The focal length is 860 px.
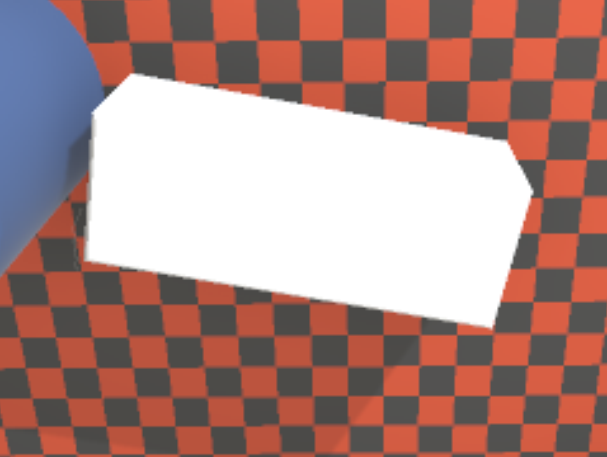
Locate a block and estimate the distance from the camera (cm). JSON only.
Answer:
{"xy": [303, 201], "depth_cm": 20.3}

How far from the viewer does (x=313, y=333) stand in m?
0.263

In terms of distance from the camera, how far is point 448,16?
22.3 cm

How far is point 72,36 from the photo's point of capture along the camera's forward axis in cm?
22.5

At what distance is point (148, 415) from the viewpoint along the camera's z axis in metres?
0.279

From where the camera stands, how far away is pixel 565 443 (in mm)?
275

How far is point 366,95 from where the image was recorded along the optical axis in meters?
0.233

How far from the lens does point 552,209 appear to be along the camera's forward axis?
24.3 centimetres

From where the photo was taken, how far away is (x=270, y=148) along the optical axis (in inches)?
7.81
